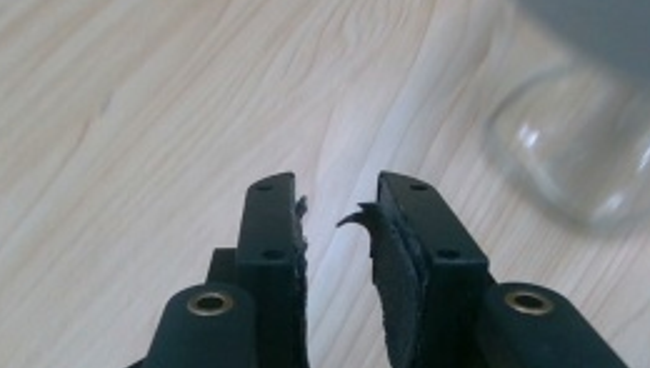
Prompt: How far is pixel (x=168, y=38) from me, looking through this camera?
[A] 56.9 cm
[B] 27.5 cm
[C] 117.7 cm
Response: B

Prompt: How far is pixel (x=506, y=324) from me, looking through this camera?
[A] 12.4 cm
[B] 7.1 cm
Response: B

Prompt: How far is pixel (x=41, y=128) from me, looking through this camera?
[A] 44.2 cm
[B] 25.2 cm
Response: B

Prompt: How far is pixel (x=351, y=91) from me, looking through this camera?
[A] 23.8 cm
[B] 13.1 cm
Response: A

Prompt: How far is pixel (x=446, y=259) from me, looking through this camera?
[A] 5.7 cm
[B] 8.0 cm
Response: B

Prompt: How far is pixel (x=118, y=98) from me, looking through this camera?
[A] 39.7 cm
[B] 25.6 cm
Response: B

